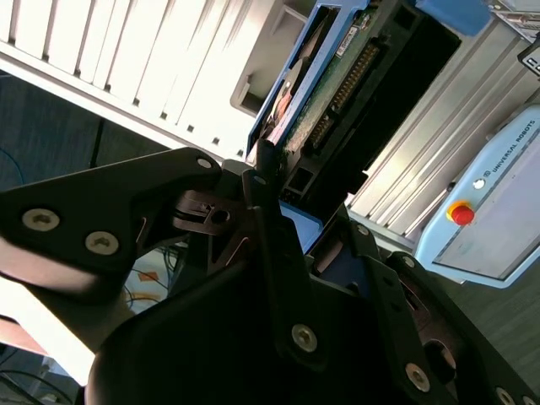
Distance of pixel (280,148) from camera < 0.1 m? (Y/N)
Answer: N
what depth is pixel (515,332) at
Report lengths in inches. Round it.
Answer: 81 in
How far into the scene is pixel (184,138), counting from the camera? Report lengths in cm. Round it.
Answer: 48 cm
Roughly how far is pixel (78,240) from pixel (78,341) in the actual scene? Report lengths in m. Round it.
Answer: 0.02 m
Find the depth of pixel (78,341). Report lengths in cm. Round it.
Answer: 6 cm
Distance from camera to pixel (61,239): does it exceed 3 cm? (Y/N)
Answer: Y
